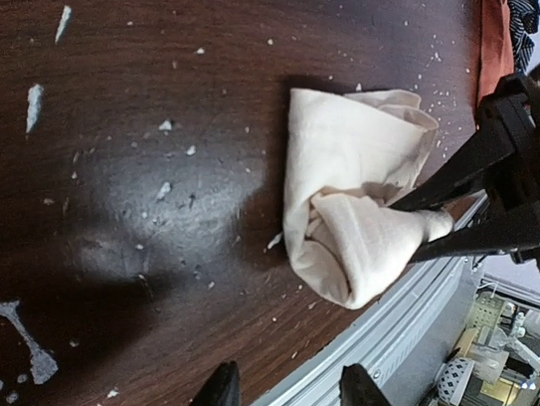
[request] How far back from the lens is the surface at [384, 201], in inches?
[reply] approx. 7 in
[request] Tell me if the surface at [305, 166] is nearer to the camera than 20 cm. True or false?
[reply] true
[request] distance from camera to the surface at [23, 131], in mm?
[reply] approx. 68 mm
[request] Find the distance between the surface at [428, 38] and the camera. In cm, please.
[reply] approx. 21 cm
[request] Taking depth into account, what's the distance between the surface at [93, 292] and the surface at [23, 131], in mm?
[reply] approx. 51 mm
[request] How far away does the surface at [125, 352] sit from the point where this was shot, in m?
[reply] approx. 0.10 m
